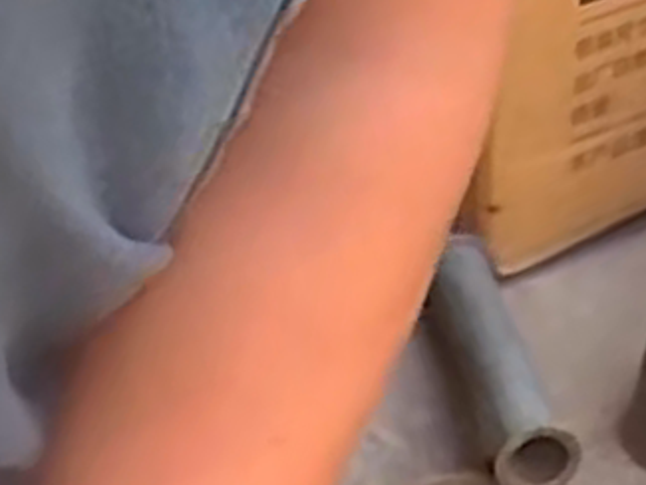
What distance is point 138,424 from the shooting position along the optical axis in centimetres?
34.2

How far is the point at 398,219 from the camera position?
340mm

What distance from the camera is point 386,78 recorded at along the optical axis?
326 mm

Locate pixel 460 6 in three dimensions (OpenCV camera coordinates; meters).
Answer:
(0.030, -0.051, 0.325)

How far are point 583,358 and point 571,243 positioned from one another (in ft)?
0.273

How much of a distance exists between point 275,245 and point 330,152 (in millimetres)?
24

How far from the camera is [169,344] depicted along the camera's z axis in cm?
34.0

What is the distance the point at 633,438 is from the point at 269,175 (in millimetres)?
374

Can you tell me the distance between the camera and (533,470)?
1.977ft

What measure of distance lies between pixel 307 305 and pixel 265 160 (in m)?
0.034

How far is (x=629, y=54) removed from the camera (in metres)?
0.727

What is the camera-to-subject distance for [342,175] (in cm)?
33.2

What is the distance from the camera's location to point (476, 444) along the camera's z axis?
660 mm

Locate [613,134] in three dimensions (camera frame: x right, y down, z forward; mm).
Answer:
(146, -55, 750)

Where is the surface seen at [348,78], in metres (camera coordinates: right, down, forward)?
(0.006, -0.035, 0.326)

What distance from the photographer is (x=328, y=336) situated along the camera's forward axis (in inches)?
13.36
